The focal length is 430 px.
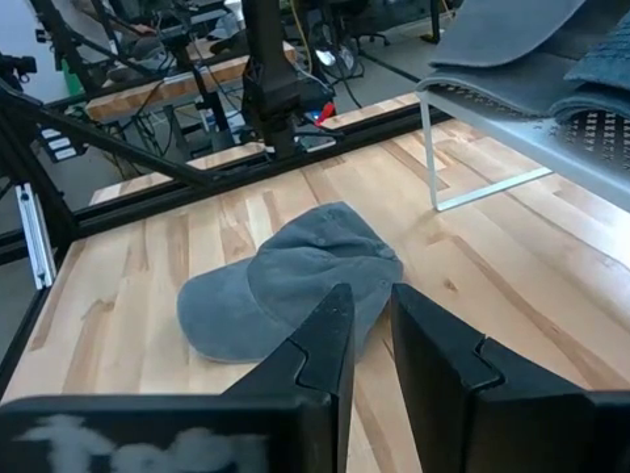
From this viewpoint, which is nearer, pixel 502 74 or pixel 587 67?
pixel 587 67

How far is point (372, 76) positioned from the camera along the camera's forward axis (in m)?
3.37

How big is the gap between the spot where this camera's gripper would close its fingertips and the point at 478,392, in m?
0.05

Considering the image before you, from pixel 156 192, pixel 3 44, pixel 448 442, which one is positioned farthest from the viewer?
pixel 3 44

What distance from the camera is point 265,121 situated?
0.67 metres

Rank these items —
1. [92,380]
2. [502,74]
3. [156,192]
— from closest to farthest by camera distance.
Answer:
[502,74]
[92,380]
[156,192]

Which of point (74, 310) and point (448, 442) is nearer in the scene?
point (448, 442)

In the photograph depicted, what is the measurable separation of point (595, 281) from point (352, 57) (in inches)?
137.50

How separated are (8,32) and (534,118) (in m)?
2.40

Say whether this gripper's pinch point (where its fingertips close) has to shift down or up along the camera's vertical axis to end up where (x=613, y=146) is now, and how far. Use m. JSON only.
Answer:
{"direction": "up", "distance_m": 0.076}

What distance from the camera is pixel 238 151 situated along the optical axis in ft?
2.60

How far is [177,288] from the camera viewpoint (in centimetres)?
51.7

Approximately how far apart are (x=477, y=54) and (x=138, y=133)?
1.57 m

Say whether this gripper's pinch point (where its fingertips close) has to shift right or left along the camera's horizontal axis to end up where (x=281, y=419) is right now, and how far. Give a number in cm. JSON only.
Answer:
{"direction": "left", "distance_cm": 2.0}

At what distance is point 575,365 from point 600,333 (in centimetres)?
4.1

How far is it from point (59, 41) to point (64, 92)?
0.23 metres

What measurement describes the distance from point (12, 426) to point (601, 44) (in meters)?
0.29

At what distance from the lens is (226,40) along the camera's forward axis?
4.841 feet

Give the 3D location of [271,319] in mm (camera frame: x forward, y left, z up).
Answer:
(386, 39, -75)

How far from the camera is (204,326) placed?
40.2 cm

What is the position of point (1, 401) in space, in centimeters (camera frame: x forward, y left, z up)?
(43.1, 30.4, -16.1)

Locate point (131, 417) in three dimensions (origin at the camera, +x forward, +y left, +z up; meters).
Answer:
(0.035, 0.015, -0.014)

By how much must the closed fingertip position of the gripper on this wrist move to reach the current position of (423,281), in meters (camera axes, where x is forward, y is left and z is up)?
(0.318, -0.093, -0.027)

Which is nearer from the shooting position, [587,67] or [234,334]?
[587,67]

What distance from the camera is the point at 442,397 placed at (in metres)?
0.07

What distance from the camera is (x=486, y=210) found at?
496mm

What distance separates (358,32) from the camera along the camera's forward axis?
349.6cm
